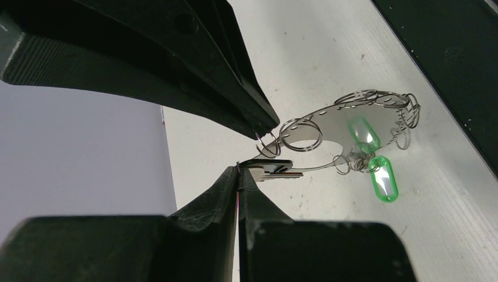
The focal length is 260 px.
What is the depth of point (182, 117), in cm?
75.5
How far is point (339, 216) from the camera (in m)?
0.31
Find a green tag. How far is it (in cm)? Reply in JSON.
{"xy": [383, 176], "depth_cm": 26.7}
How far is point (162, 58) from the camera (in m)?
0.11
